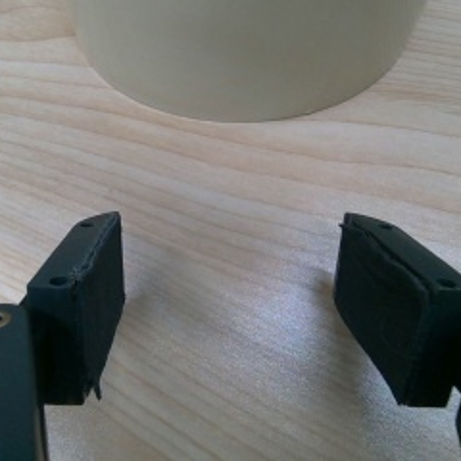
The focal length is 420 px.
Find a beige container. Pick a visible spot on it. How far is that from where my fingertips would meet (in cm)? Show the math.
Where the fingertips would meet: at (228, 254), depth ≈ 11.2 cm
Beige container: at (218, 60), depth ≈ 12.4 cm
Ahead = object depth − fingertip depth = 12.4 − 11.2 = 1.2 cm
Right of the fingertips ≈ -0.2 cm
Down from the fingertips ≈ -5.7 cm
Distance = √(ahead² + right² + down²) = √(1.2² + (-0.2)² + (-5.7)²) = 5.8 cm
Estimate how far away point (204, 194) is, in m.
0.126
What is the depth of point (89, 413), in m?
0.096
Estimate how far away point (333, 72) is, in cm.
13.1
